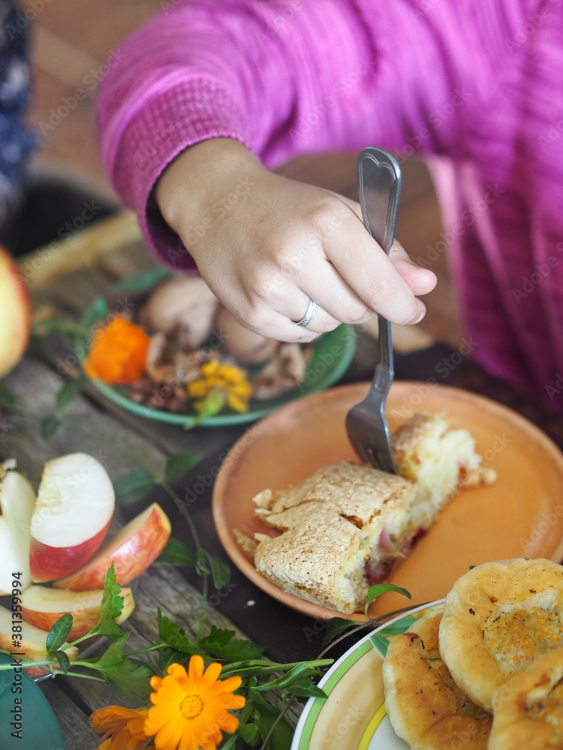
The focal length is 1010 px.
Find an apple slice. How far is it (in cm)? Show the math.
Location: (70, 516)
Endpoints: (49, 579), (88, 454)
Apparent span = √((88 − 49)² + (579 − 454)²) = 131 px
True span ≈ 6.2 cm
Depth = focal length × true span ÷ apparent span = 1010 × 6.2 ÷ 131 = 47.8 cm
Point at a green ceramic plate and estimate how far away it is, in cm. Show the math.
Location: (315, 375)
Endpoints: (81, 321), (338, 379)
Apparent span = √((338 − 81)² + (379 − 321)²) = 263 px
True span ≈ 16.3 cm
Depth = focal length × true span ÷ apparent span = 1010 × 16.3 ÷ 263 = 62.6 cm
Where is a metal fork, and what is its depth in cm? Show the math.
Location: (384, 234)
Endpoints: (373, 463), (380, 148)
Apparent span = √((380 − 373)² + (463 − 148)²) = 315 px
True span ≈ 15.0 cm
Depth = focal length × true span ÷ apparent span = 1010 × 15.0 ÷ 315 = 48.1 cm
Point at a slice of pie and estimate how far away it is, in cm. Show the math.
Location: (361, 515)
Endpoints: (264, 574), (474, 443)
Apparent span = √((474 − 264)² + (574 − 443)²) = 248 px
True span ≈ 12.0 cm
Depth = focal length × true span ÷ apparent span = 1010 × 12.0 ÷ 248 = 48.9 cm
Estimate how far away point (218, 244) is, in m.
0.477
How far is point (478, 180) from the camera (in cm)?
68.0
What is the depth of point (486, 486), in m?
0.528
